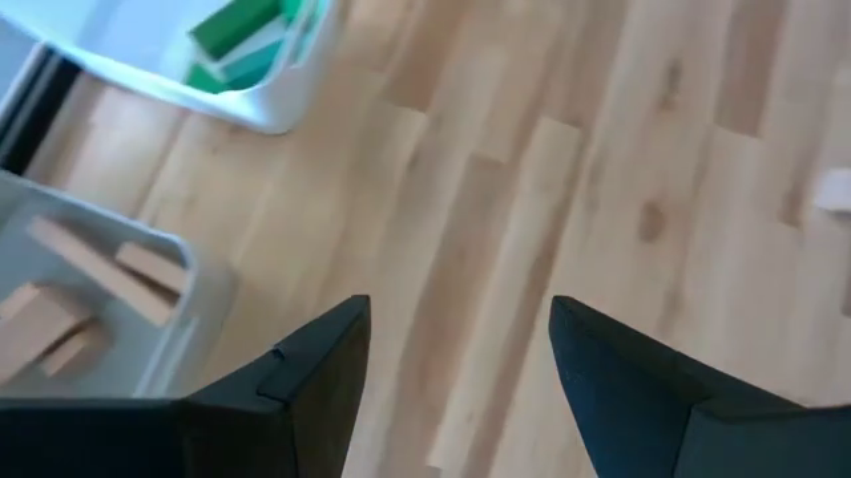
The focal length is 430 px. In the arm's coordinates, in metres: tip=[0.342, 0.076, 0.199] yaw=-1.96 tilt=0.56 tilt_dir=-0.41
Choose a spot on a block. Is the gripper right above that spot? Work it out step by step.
Block: pixel (48, 233)
Spot straight below the gripper: (439, 331)
Offset right in the image ≈ -0.265 m
Offset up in the image ≈ 0.064 m
Image right, in the arm's axes = (cos(yaw), sin(yaw)) = (cos(-1.96), sin(-1.96)) = (-0.379, -0.925)
Image up, in the arm's axes = (-sin(yaw), cos(yaw)) = (0.925, -0.379)
Move = offset right * image right + offset up * image up = -0.265 * (-0.379, -0.925) + 0.064 * (0.925, -0.379) = (0.160, 0.221) m
Target = tip + move = (0.342, 0.076) + (0.160, 0.221) = (0.502, 0.297) m
Length of the move = sqrt(0.160^2 + 0.221^2) = 0.273 m
Lined up (within 0.02 m)? 0.273 >= 0.02, so no
